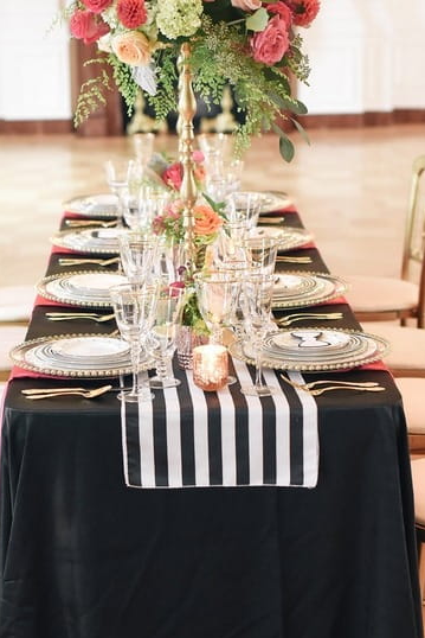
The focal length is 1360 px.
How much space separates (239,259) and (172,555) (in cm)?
71

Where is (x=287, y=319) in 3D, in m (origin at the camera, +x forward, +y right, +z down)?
(3.21, 0.18, 0.00)

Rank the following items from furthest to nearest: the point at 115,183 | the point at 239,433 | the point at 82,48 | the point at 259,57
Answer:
the point at 82,48, the point at 115,183, the point at 259,57, the point at 239,433

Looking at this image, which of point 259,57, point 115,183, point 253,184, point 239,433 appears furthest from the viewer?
point 253,184

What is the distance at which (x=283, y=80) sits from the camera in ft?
10.5

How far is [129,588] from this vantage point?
265cm

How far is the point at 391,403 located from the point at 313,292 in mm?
849

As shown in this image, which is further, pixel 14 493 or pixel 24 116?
pixel 24 116

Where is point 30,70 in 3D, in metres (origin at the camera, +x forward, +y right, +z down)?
(12.35, -1.67, -2.27)

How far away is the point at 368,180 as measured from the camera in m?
9.86

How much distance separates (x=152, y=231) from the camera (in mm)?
3243

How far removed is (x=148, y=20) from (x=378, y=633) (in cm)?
141

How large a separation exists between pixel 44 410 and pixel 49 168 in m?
8.12

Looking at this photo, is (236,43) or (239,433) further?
(236,43)

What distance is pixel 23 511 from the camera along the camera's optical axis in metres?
2.60

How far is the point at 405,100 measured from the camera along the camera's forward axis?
514 inches

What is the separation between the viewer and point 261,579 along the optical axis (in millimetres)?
2655

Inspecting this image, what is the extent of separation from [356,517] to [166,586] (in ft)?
1.29

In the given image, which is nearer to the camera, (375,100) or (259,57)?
(259,57)

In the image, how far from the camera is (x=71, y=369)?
2.76 m

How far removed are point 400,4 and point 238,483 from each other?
35.8 feet

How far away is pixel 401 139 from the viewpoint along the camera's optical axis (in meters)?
12.0

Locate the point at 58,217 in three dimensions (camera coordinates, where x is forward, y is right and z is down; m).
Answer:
(8.67, -0.99, -0.65)
